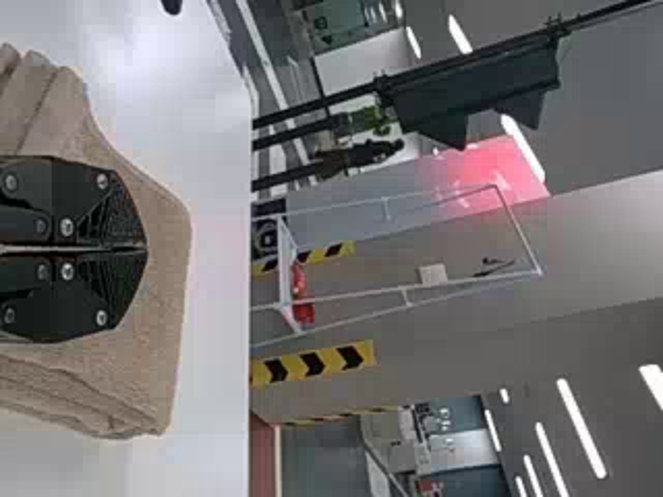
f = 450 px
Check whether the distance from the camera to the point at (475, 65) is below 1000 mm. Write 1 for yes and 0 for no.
0
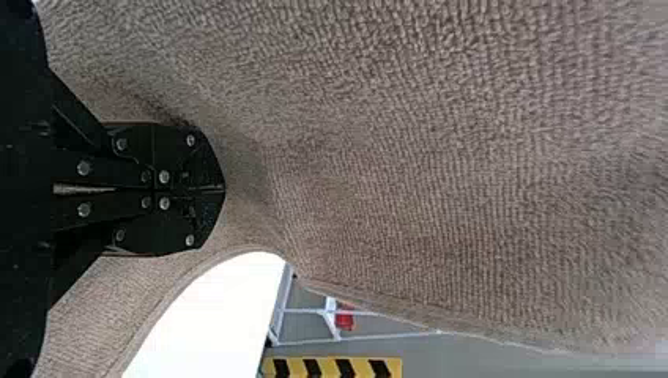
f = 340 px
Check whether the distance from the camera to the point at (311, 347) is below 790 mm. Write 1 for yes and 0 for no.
0
